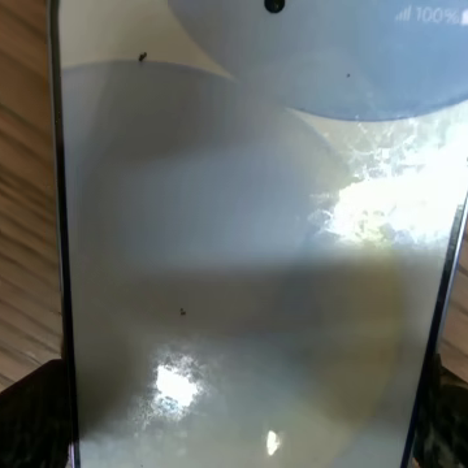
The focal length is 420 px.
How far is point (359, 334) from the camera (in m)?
0.082
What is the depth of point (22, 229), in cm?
9.0
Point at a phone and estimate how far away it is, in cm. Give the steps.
Pixel: (272, 121)
Edges: (59, 233), (462, 233)
Apparent span = 462 - 59 = 403 px
Actual span ~ 7.5 cm
Depth = focal length * actual span / apparent span = 420 * 7.5 / 403 = 7.8 cm
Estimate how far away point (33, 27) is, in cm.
7.9
